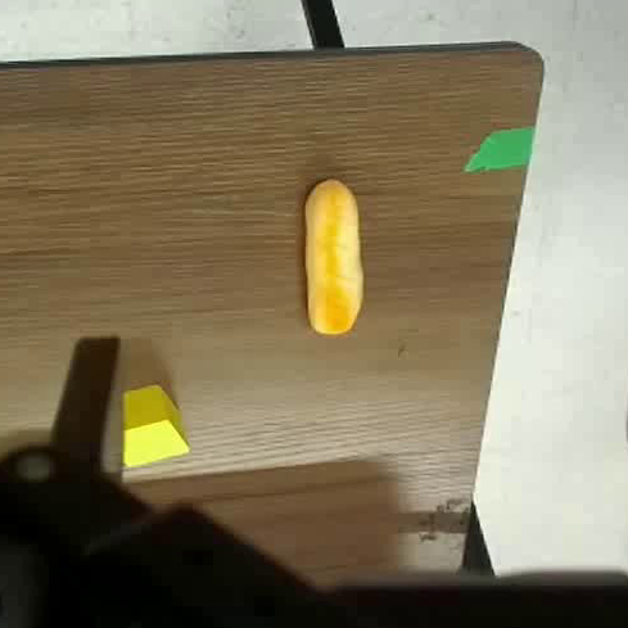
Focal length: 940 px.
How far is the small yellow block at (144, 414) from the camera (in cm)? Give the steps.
Physical size ≈ 4.6 cm
Opposite edges: (138, 389), (157, 459)
Apparent size = sqrt((157 - 138)^2 + (459 - 389)^2) = 73 px
Depth = focal length * physical size / apparent size = 940 * 4.6 / 73 = 59.2 cm
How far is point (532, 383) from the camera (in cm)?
153.9
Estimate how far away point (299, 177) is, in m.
0.556
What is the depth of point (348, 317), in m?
0.575
